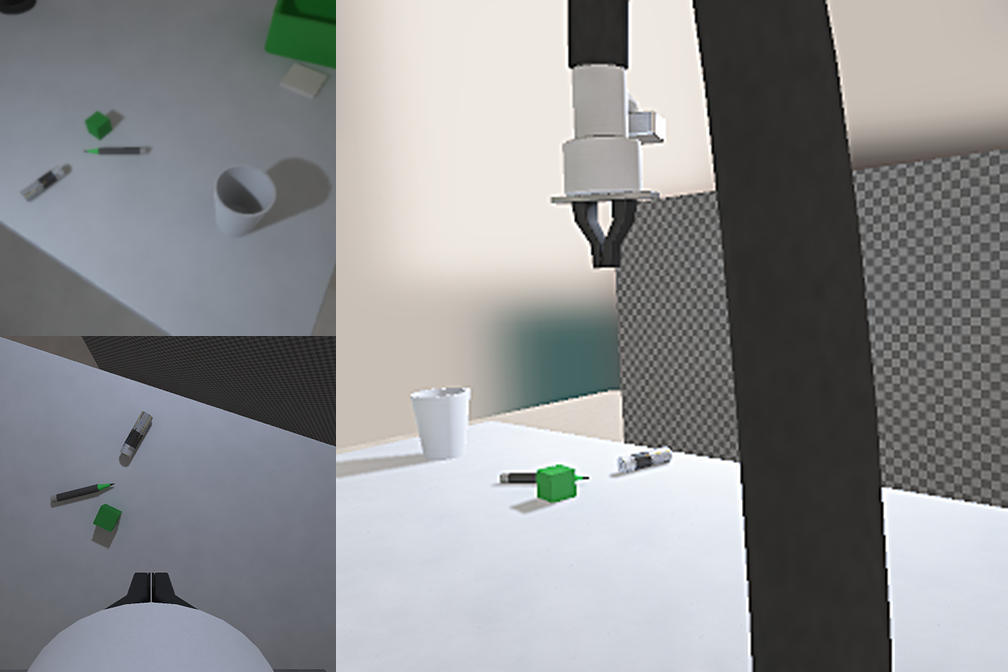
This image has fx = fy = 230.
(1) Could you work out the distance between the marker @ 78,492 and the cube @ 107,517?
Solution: About 6.0 centimetres.
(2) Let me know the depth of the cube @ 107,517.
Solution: About 32.5 centimetres.
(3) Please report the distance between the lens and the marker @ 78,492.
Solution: About 33.6 centimetres.
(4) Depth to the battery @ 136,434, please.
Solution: About 32.2 centimetres.
